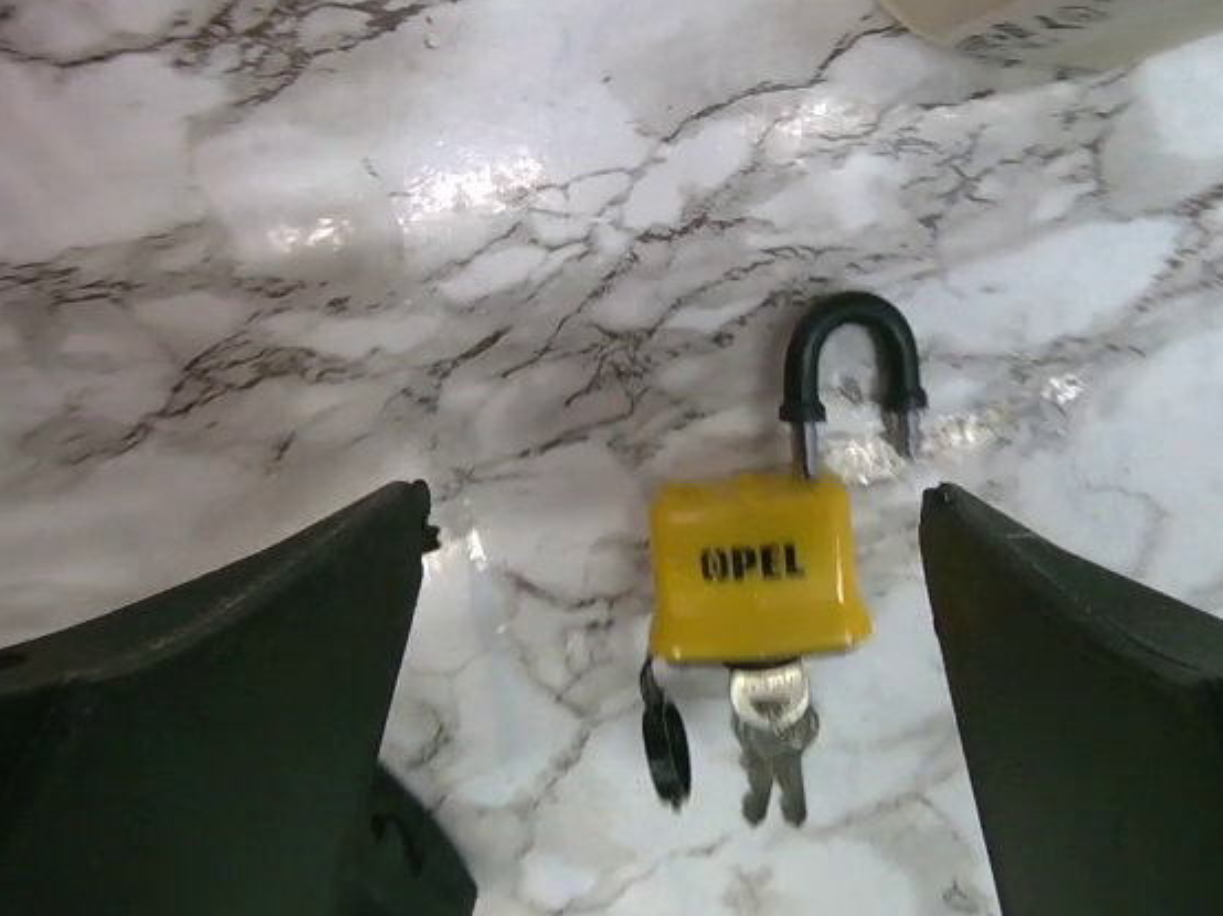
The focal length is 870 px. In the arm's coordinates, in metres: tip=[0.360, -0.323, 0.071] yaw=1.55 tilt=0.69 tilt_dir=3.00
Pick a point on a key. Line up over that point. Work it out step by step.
Key: pixel (775, 716)
Where the gripper would land: (660, 431)
Offset right in the picture: about 0.026 m
Offset up in the picture: about -0.066 m
Picture right, in the arm's axes = (cos(yaw), sin(yaw)) = (cos(1.55), sin(1.55)) = (0.021, 1.000)
Picture up, in the arm's axes = (-sin(yaw), cos(yaw)) = (-1.000, 0.021)
Move = offset right * picture right + offset up * picture up = 0.026 * (0.021, 1.000) + (-0.066) * (-1.000, 0.021) = (0.067, 0.025) m
Target = tip + move = (0.360, -0.323) + (0.067, 0.025) = (0.427, -0.298) m
Distance to move = sqrt(0.067^2 + 0.025^2) = 0.072 m
Lined up already (within 0.02 m)? 0.072 >= 0.02, so no
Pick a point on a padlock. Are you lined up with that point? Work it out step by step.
Padlock: pixel (751, 550)
Where the gripper would land: (660, 431)
Offset right in the picture: about 0.018 m
Offset up in the picture: about -0.021 m
Picture right, in the arm's axes = (cos(yaw), sin(yaw)) = (cos(1.55), sin(1.55)) = (0.021, 1.000)
Picture up, in the arm's axes = (-sin(yaw), cos(yaw)) = (-1.000, 0.021)
Move = offset right * picture right + offset up * picture up = 0.018 * (0.021, 1.000) + (-0.021) * (-1.000, 0.021) = (0.021, 0.018) m
Target = tip + move = (0.360, -0.323) + (0.021, 0.018) = (0.381, -0.305) m
Distance to move = sqrt(0.021^2 + 0.018^2) = 0.028 m
Lined up (within 0.02 m)? 0.028 >= 0.02, so no
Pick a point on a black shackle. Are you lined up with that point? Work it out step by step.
Black shackle: pixel (853, 307)
Where the gripper would land: (660, 431)
Offset right in the picture: about 0.043 m
Offset up in the picture: about 0.029 m
Picture right, in the arm's axes = (cos(yaw), sin(yaw)) = (cos(1.55), sin(1.55)) = (0.021, 1.000)
Picture up, in the arm's axes = (-sin(yaw), cos(yaw)) = (-1.000, 0.021)
Move = offset right * picture right + offset up * picture up = 0.043 * (0.021, 1.000) + 0.029 * (-1.000, 0.021) = (-0.028, 0.044) m
Target = tip + move = (0.360, -0.323) + (-0.028, 0.044) = (0.332, -0.279) m
Distance to move = sqrt((-0.028)^2 + 0.044^2) = 0.052 m
Lined up (within 0.02 m)? 0.052 >= 0.02, so no
